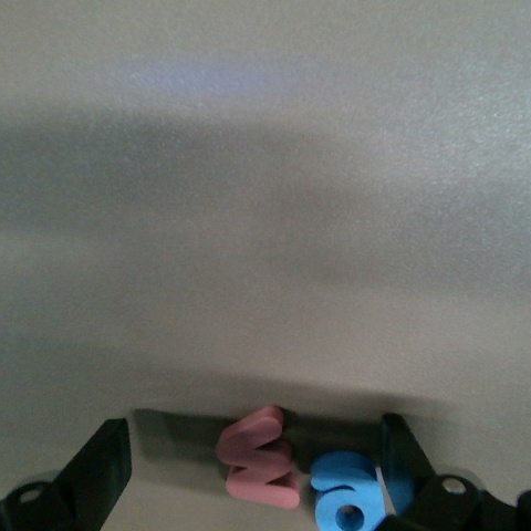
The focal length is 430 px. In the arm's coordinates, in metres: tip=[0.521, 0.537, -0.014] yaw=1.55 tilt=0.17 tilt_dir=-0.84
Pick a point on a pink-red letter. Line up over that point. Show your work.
Pink-red letter: at (259, 469)
Where the gripper would land: (256, 423)
Error right in the image ≈ 0.005 m
Error up in the image ≈ -0.004 m
Image right, in the arm's axes = (cos(yaw), sin(yaw)) = (cos(1.55), sin(1.55)) = (0.021, 1.000)
Image up, in the arm's axes = (-sin(yaw), cos(yaw)) = (-1.000, 0.021)
Move = error right × image right + error up × image up = 0.005 × (0.021, 1.000) + (-0.004) × (-1.000, 0.021) = (0.004, 0.005) m
New position = tip + move = (0.521, 0.537) + (0.004, 0.005) = (0.525, 0.542) m
Length of the move = √(0.004² + 0.005²) = 0.006 m
Already lined up (within 0.02 m)? 0.006 < 0.02, so yes
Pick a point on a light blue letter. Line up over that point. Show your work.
Light blue letter: at (347, 503)
Where the gripper would land: (256, 423)
Error right in the image ≈ 0.034 m
Error up in the image ≈ -0.015 m
Image right, in the arm's axes = (cos(yaw), sin(yaw)) = (cos(1.55), sin(1.55)) = (0.021, 1.000)
Image up, in the arm's axes = (-sin(yaw), cos(yaw)) = (-1.000, 0.021)
Move = error right × image right + error up × image up = 0.034 × (0.021, 1.000) + (-0.015) × (-1.000, 0.021) = (0.016, 0.034) m
New position = tip + move = (0.521, 0.537) + (0.016, 0.034) = (0.537, 0.571) m
Length of the move = √(0.016² + 0.034²) = 0.038 m
Already lined up (within 0.02 m)? 0.038 ≥ 0.02, so no
